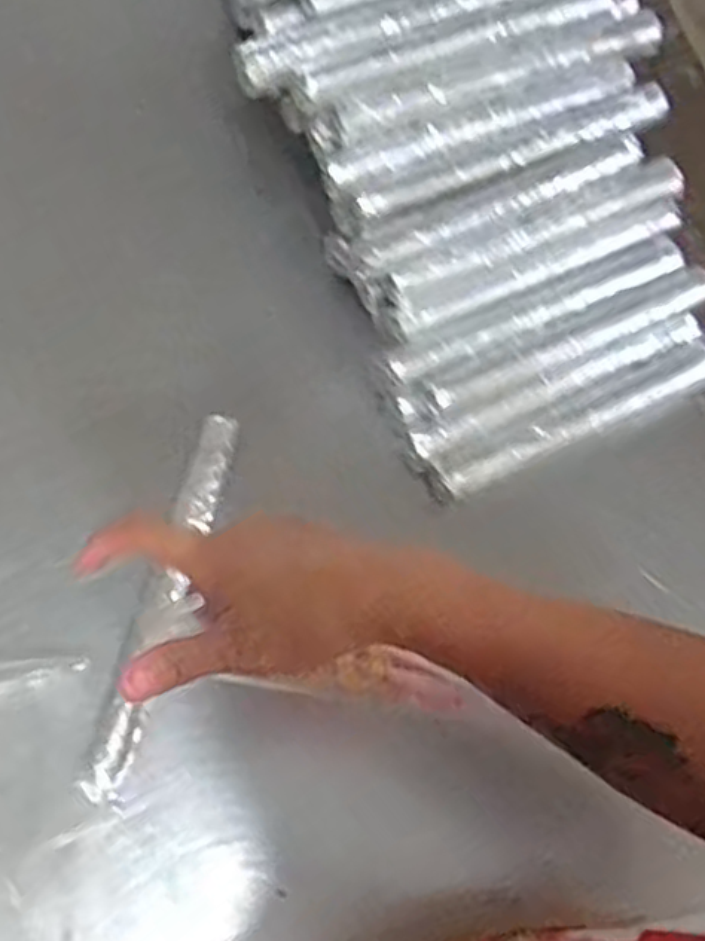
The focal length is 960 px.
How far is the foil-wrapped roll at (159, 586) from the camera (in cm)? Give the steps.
Edges: (227, 415), (92, 803)
Actual span ≈ 24.6 cm
Apparent span = √((227 - 92)² + (803 - 415)²) = 411 px
Distance from the camera = focal length · actual span / apparent span = 960 · 24.6 / 411 = 57.5 cm
